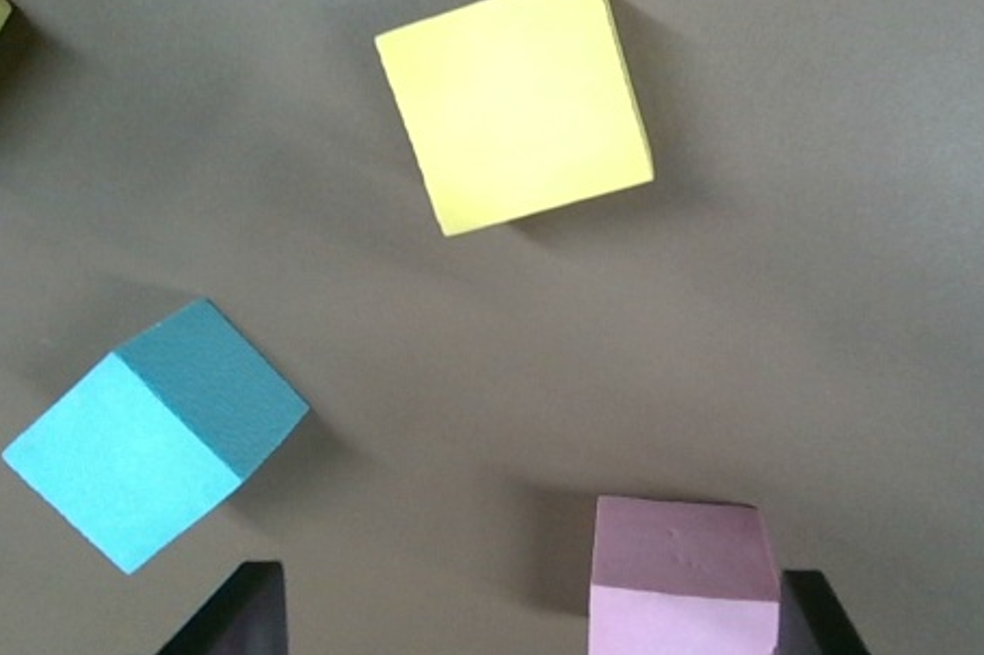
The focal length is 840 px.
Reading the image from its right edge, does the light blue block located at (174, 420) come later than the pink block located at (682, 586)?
yes
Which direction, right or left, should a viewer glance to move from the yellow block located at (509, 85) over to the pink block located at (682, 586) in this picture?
right
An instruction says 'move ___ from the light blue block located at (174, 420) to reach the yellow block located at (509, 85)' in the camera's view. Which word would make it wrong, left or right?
left
